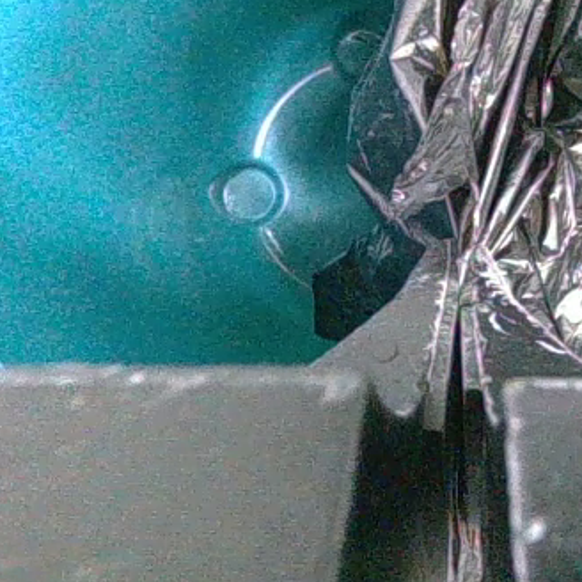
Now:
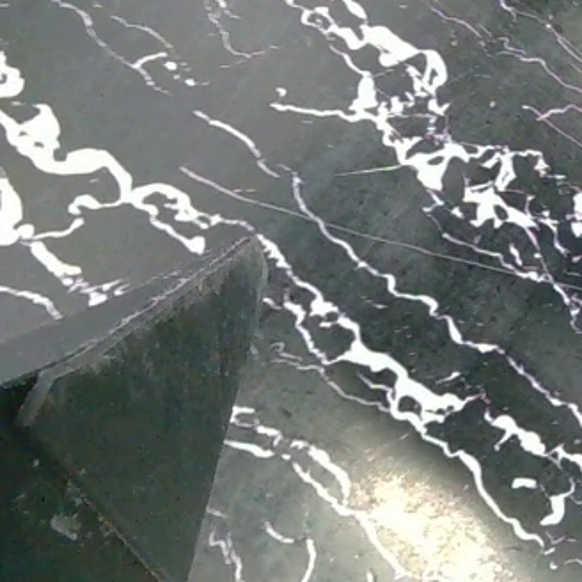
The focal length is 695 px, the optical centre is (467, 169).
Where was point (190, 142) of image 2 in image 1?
out of view
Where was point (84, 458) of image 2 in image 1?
on the gripper
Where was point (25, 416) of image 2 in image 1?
on the gripper
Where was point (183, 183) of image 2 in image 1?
out of view
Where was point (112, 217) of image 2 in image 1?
out of view
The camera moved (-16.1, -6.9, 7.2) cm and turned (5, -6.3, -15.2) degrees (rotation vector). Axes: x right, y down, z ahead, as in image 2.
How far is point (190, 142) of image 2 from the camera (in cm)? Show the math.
Match in image 1: out of view, so can't triangulate
Estimated depth: about 35.1 cm
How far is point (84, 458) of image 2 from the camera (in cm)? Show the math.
Match in image 1: it moves with the camera, so can't triangulate
Estimated depth: about 8.9 cm
